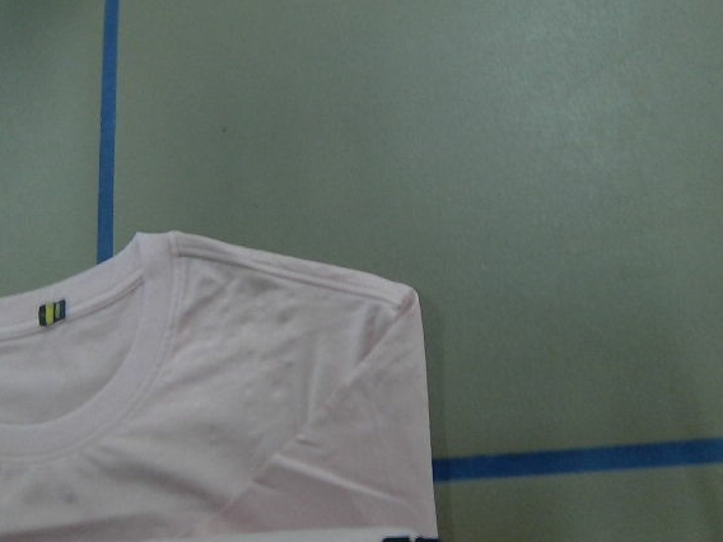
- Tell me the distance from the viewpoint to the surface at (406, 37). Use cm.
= 32.2
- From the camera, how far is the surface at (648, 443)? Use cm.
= 25.2
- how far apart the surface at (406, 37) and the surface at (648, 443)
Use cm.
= 23.5
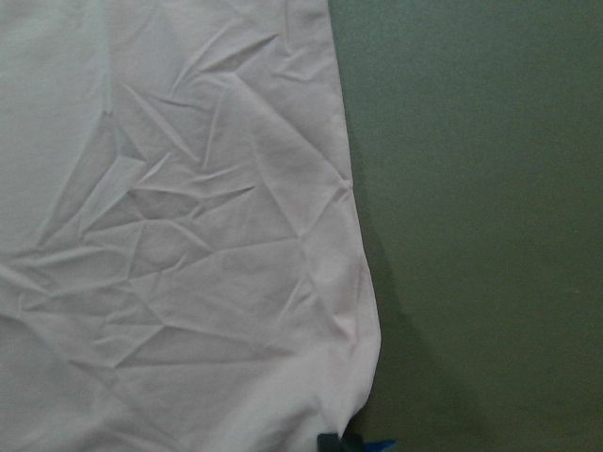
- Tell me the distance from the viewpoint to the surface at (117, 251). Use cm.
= 20.9
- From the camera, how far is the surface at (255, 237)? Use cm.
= 20.3
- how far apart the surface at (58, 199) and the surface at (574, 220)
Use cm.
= 24.0
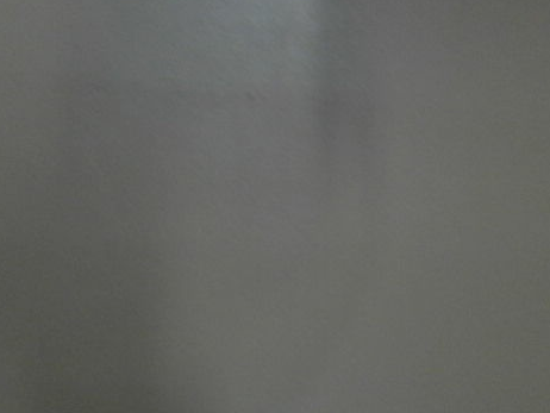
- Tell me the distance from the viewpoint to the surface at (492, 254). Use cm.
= 30.9
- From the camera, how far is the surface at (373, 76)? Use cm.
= 31.3
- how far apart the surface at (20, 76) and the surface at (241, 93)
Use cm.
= 11.9
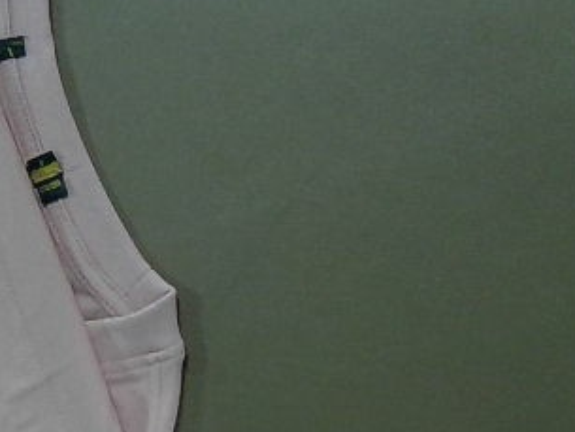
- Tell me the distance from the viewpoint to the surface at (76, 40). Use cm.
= 31.9
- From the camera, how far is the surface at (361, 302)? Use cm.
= 30.8
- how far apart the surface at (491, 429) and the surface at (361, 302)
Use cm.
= 6.1
